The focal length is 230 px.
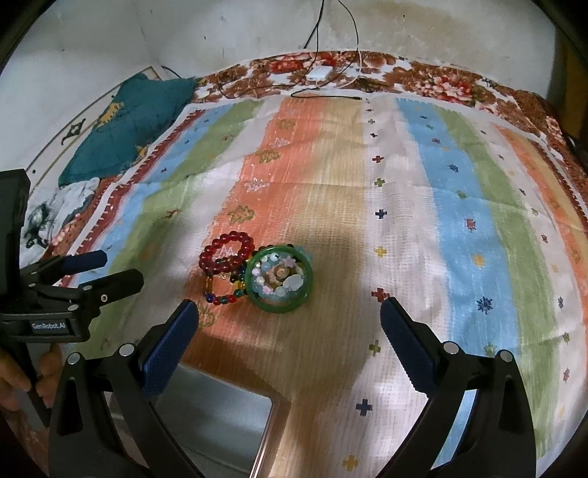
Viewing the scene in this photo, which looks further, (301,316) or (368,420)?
(301,316)

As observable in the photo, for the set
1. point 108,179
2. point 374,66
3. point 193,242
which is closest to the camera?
point 193,242

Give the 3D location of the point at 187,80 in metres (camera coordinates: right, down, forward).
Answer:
(-0.462, -0.695, 0.718)

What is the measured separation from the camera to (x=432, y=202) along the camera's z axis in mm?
271

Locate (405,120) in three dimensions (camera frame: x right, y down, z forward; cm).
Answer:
(26.0, -28.0, 42.3)

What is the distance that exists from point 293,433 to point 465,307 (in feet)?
0.71

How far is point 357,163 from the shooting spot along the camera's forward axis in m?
0.34

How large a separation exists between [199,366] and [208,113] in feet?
2.29

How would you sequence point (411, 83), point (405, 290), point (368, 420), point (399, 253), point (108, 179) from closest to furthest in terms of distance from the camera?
1. point (368, 420)
2. point (405, 290)
3. point (399, 253)
4. point (108, 179)
5. point (411, 83)

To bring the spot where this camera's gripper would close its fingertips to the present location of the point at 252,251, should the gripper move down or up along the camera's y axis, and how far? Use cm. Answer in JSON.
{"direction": "up", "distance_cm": 2.4}

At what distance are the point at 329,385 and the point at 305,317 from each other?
0.07 meters

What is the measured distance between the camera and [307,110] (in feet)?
1.60

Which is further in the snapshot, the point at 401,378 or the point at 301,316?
the point at 301,316

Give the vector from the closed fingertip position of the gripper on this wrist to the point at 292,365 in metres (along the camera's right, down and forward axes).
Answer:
(-0.002, 0.082, 0.063)

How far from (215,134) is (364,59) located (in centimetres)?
63.9

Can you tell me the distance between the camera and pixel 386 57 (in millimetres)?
595

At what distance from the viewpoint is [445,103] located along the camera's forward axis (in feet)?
1.56

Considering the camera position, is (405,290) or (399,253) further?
(399,253)

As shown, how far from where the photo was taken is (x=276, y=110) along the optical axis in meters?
0.51

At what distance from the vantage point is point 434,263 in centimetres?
22.4

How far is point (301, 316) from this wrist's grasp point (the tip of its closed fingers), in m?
0.10

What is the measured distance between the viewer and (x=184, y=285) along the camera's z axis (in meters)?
0.26

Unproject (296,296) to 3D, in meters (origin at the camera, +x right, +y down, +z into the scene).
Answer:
(0.003, 0.057, 0.228)

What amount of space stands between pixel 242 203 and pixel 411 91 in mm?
647

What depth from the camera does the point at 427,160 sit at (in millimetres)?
322

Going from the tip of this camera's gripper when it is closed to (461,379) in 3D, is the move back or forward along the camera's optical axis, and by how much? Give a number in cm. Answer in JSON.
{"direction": "back", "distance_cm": 8.3}

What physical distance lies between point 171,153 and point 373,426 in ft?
2.14
